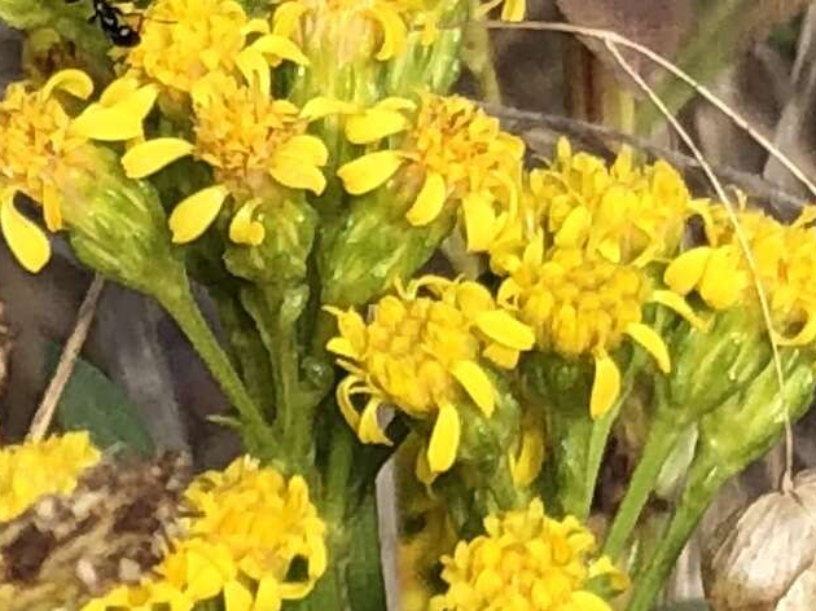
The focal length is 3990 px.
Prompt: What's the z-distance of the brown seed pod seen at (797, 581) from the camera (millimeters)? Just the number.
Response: 170

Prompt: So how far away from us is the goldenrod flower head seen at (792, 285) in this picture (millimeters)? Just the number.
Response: 171

